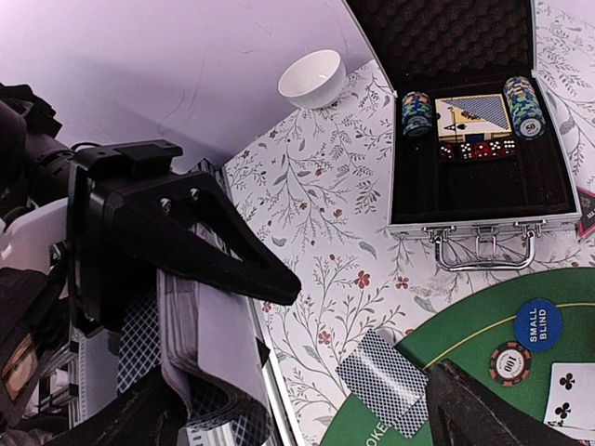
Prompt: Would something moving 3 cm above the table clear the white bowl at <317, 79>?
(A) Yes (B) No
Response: B

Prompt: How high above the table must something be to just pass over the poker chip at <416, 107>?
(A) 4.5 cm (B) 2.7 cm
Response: A

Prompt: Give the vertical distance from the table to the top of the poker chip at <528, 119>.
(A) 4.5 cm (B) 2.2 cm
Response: A

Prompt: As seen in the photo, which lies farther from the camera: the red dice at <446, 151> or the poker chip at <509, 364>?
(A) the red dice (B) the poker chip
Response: A

